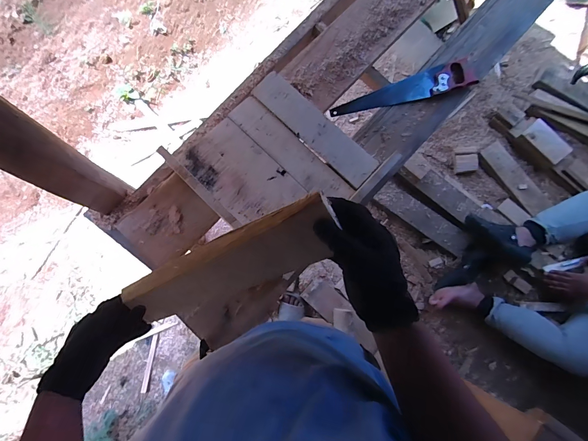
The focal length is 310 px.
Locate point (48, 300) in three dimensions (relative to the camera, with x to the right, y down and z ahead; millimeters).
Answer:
(-1322, 430, 1658)

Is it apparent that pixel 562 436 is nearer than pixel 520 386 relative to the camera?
Yes

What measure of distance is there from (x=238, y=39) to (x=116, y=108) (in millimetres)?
1044

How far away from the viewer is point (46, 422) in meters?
0.422

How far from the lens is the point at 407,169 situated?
4.809 feet

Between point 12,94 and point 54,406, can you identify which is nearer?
point 54,406

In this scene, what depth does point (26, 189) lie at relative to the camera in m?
1.870

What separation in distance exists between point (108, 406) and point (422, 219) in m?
1.652

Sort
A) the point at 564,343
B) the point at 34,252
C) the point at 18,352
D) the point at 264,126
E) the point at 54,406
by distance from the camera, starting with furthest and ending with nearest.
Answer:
the point at 34,252 → the point at 18,352 → the point at 564,343 → the point at 264,126 → the point at 54,406

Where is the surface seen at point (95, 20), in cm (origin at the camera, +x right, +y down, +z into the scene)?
(-138.3, -139.1, 214.8)

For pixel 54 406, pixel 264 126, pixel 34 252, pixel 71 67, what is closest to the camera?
pixel 54 406

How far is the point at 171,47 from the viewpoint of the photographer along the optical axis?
2.234 meters

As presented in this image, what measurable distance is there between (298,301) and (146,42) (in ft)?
6.890

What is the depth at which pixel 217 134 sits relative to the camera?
0.810 metres

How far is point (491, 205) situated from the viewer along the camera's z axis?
4.772 ft

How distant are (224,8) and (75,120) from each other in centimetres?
136.9

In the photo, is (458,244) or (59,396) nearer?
(59,396)

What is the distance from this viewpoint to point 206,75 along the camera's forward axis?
7.555ft

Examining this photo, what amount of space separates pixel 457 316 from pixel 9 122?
154.9 centimetres

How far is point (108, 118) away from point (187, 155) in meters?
1.691

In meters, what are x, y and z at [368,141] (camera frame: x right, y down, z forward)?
(0.202, -0.215, 0.841)

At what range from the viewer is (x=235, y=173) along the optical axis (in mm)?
785

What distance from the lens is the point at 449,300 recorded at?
4.178 ft
